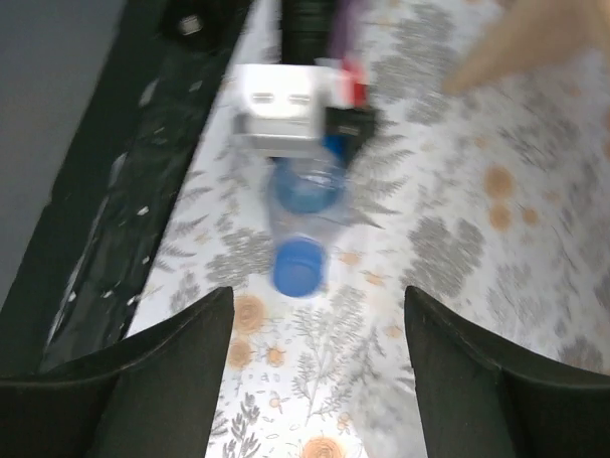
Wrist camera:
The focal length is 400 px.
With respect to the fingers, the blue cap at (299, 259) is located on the left.
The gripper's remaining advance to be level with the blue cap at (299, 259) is two inches.
